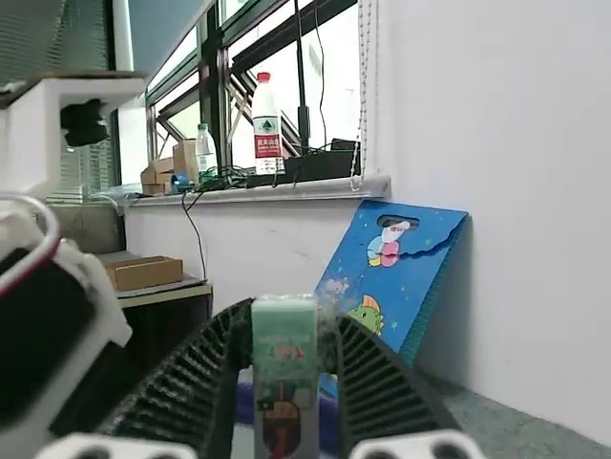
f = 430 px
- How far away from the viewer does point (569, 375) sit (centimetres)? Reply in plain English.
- Around 43.6 cm.
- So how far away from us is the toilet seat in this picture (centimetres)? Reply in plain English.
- I can't tell, because I don't see any toilet seat.
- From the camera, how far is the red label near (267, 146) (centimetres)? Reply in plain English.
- 96.4 cm from the camera.
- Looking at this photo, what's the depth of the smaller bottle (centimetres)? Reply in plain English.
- 139.6 cm from the camera.
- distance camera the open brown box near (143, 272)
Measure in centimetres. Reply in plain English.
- 124.4 cm, roughly.
